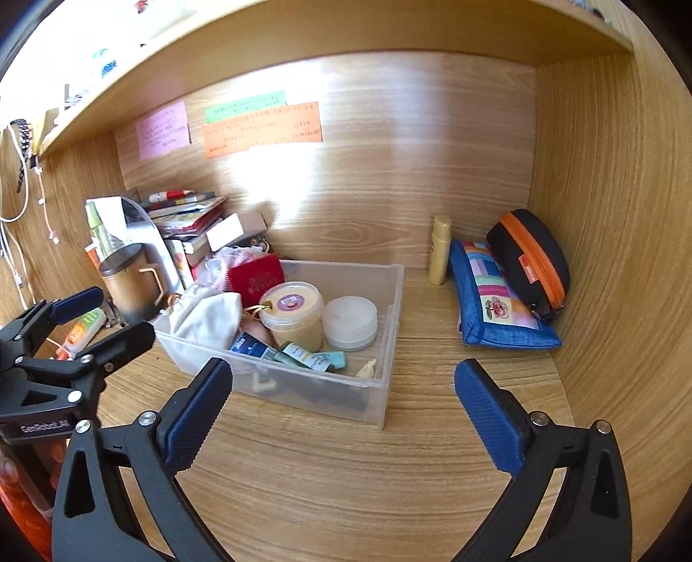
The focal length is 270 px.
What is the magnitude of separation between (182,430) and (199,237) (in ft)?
1.24

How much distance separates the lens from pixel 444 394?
24.2 cm

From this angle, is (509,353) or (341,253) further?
(341,253)

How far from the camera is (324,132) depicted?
33.9cm

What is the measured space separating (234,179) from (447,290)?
0.39 metres

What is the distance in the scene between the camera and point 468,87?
10.07 inches

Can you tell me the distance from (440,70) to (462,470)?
0.46 m

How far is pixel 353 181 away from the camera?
37.7cm

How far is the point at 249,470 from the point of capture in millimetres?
186

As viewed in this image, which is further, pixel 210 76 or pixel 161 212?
pixel 161 212

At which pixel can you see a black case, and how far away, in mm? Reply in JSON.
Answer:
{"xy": [530, 264], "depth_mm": 233}

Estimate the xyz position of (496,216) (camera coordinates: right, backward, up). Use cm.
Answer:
(24.0, -35.4, 11.0)

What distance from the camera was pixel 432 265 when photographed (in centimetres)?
38.0

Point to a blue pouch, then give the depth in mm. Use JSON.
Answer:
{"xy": [498, 303], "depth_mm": 254}

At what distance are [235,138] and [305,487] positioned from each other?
1.529 feet

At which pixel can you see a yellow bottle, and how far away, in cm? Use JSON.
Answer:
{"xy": [439, 251], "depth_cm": 35.6}

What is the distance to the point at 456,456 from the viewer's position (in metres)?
0.18

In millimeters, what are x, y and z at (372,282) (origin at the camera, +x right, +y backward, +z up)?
(37, -316, 5)

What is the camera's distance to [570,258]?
0.22 m

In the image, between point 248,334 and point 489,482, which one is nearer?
point 489,482
